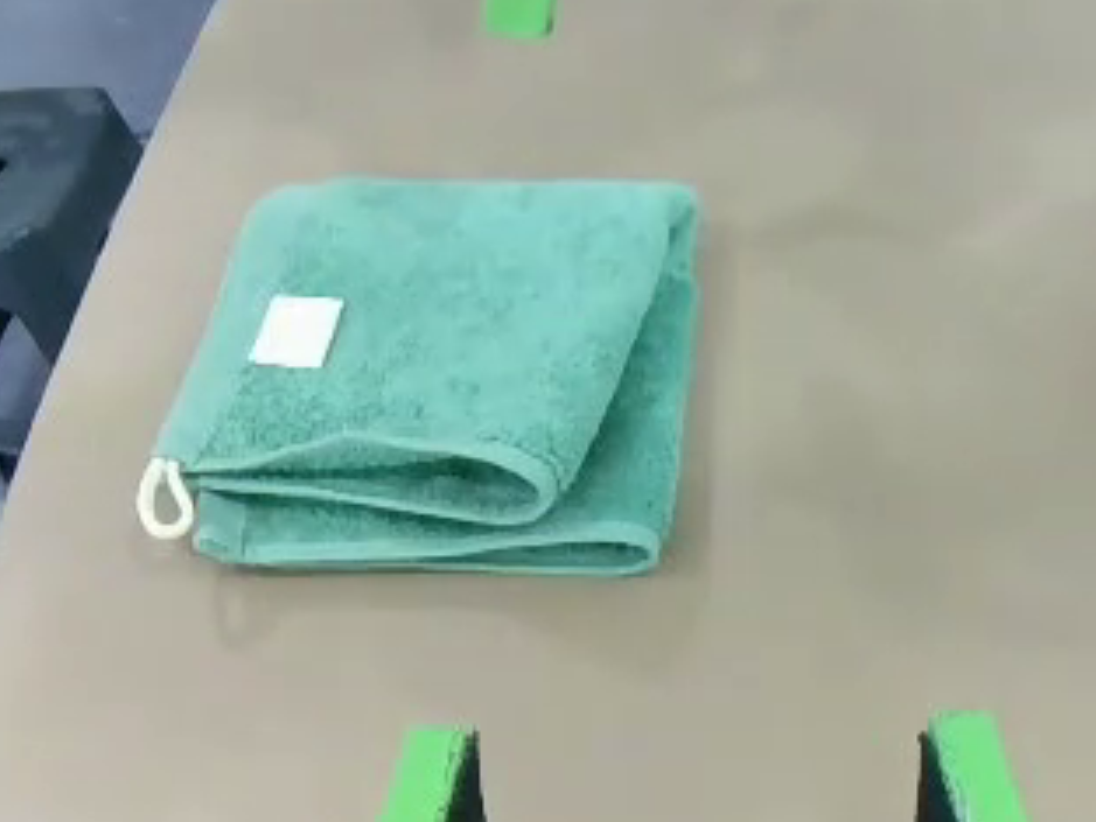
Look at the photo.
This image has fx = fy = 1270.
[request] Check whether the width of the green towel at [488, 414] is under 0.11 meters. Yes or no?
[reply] No.
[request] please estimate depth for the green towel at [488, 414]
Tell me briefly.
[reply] Roughly 0.440 meters from the viewpoint.
